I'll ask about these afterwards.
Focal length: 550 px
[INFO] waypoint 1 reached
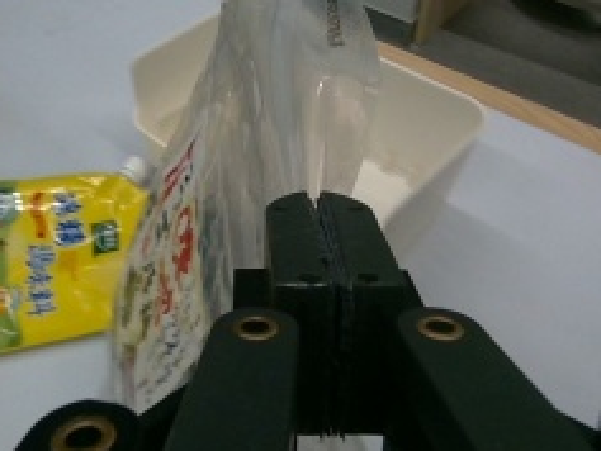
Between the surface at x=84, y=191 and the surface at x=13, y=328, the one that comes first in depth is the surface at x=13, y=328.
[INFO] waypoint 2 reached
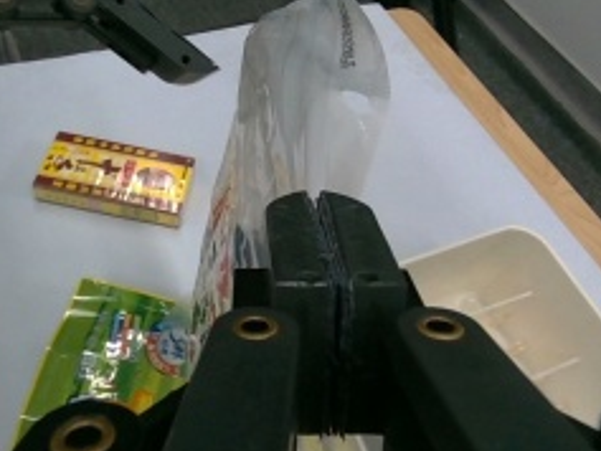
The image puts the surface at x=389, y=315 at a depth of 8.0 centimeters.
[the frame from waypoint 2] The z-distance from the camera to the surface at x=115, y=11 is 17.1 centimeters.
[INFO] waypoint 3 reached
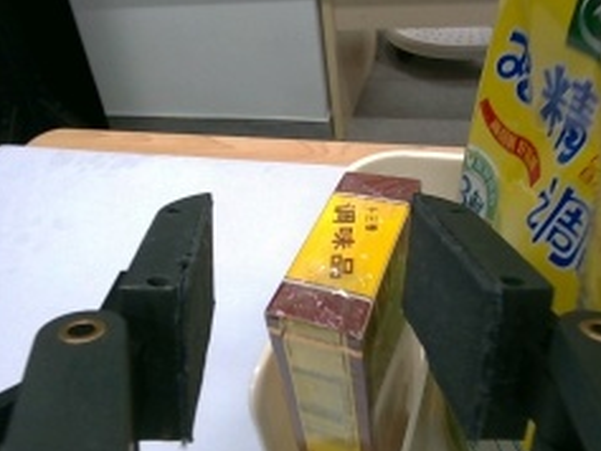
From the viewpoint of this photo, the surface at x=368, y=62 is 183.4 centimeters away.
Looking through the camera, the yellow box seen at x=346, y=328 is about 12.5 centimeters away.
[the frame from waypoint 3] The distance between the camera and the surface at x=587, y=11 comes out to 9.9 centimeters.
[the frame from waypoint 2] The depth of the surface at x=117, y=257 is 42.8 centimeters.
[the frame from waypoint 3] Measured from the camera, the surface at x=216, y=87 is 152.0 centimeters away.
